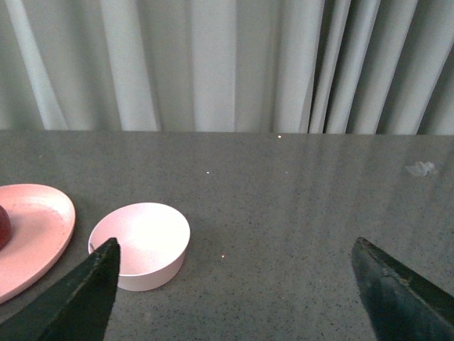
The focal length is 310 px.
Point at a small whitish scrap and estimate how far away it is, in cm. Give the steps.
Position in the image: (421, 168)
Endpoints: (406, 169), (435, 169)
Size in the image = 435 − 406 = 29 px
Real size ≈ 5.6 cm
Depth = focal length × real size ÷ size in the image = 310 × 5.6 ÷ 29 = 59.9 cm
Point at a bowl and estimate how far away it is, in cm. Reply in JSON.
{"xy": [151, 231], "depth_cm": 44.6}
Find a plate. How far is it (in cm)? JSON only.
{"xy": [41, 211], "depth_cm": 48.8}
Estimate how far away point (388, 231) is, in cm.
45.0
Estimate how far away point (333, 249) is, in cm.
42.1
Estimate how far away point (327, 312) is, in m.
0.341
